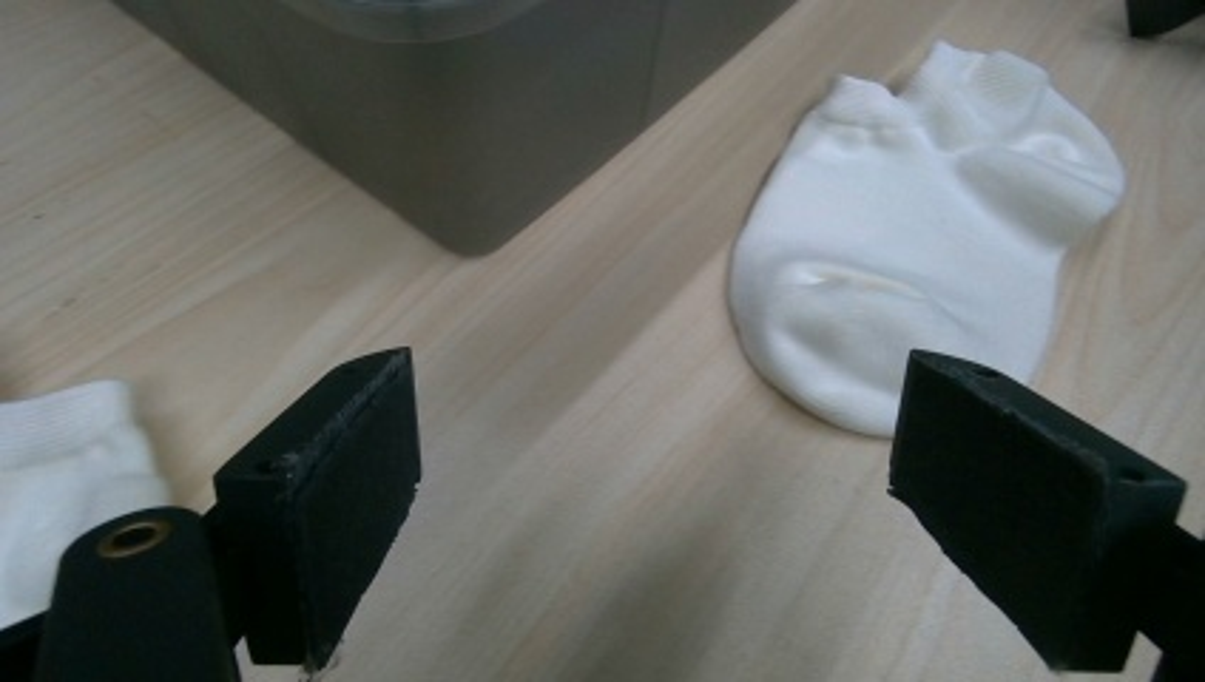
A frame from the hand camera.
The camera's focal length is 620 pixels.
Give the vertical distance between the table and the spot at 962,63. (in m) ~0.016m.
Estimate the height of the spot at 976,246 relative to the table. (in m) ~0.000m.
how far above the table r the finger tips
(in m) ~0.036m.
